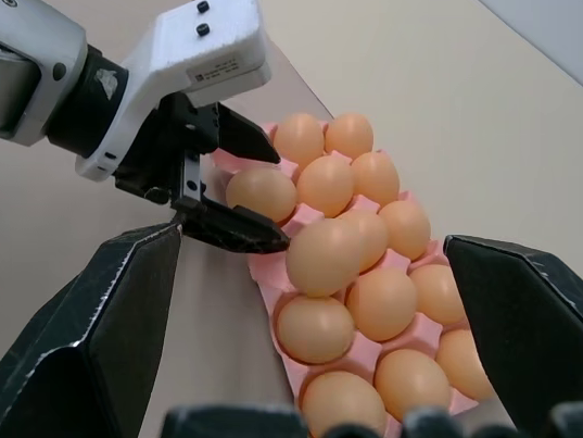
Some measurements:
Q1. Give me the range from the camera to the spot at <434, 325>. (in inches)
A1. Roughly 9.7 in from the viewpoint.

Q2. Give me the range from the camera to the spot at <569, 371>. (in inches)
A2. Roughly 2.5 in from the viewpoint.

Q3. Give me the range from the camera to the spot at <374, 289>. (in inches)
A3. Roughly 9.4 in from the viewpoint.

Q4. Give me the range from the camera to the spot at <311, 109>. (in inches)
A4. Roughly 16.1 in from the viewpoint.

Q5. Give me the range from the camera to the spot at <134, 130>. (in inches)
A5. Roughly 7.2 in from the viewpoint.

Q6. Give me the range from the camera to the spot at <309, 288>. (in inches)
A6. Roughly 9.1 in from the viewpoint.

